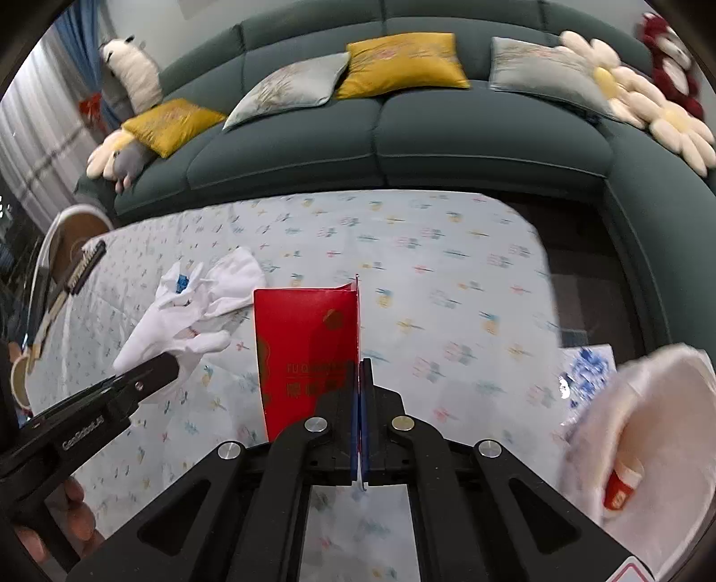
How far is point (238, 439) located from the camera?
203 millimetres

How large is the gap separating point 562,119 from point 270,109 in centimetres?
91.2

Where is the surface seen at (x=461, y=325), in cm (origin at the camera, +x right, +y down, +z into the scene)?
(8.6, 2.0, 22.4)

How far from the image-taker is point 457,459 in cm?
7.0

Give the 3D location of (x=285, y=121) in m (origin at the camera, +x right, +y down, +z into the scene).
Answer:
(-0.232, -0.557, 0.710)

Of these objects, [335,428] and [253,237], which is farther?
[253,237]

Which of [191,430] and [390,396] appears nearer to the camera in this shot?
[390,396]

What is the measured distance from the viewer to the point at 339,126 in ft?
2.148

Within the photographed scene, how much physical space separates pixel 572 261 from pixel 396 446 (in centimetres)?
96.4

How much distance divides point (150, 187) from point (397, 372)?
124.4 cm

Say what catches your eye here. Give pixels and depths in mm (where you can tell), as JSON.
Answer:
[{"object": "white trash bag", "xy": [645, 442]}, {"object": "blue-patterned paper", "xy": [586, 367], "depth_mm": 363}, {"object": "round tray", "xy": [67, 233]}, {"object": "red paper packet", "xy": [304, 353], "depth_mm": 126}, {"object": "dark green sofa", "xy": [402, 134], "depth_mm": 611}]

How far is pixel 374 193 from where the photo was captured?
34.6 cm

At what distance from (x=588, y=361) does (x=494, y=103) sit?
2.250 ft

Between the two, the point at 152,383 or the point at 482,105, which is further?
the point at 482,105

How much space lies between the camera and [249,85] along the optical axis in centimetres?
96.8

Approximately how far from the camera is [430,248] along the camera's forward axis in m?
0.276

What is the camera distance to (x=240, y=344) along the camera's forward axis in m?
0.257

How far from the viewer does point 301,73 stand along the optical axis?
0.706 metres
